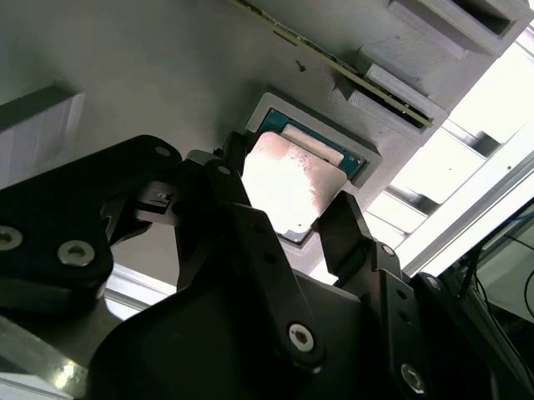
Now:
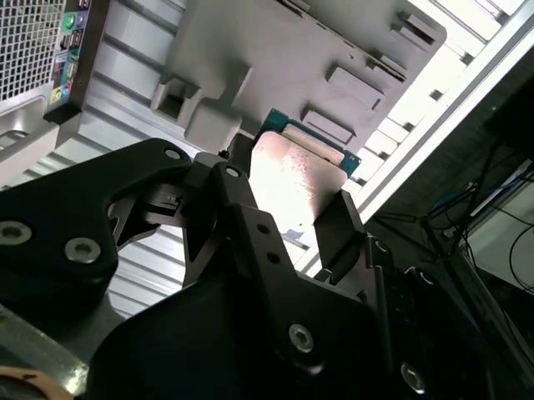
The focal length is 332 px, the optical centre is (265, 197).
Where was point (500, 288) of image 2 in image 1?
[512, 322]
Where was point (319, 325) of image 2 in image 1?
on the gripper
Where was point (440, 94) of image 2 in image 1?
[497, 146]
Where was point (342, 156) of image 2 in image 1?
moved
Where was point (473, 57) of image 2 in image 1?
out of view
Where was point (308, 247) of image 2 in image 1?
hidden
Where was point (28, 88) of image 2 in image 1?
out of view
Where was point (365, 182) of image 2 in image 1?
hidden
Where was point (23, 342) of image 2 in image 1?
on the gripper
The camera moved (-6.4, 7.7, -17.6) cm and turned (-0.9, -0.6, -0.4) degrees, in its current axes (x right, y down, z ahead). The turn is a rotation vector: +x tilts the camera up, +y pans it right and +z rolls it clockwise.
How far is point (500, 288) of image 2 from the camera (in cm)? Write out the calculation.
In image 1: (512, 322)
Lens distortion: small
Corrected for the turn = (512, 322) rotated by (0.9, 0.6, 0.4) degrees = (515, 319)
Parallax in y = 319 − 288 = 31 px
Pixels from centre = 319 − 197 = 122 px
Depth = (focal length × move down − pixels from centre × move ahead) ÷ parallax = (332 × 7.7 − 122 × (-17.6)) ÷ 31 = (2556.4 − (-2147.2)) ÷ 31 = 4703.6 ÷ 31 = 151.7 cm
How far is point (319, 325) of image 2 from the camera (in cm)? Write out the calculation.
In image 1: it moves with the camera, so can't triangulate
Estimated depth ≈ 7.1 cm
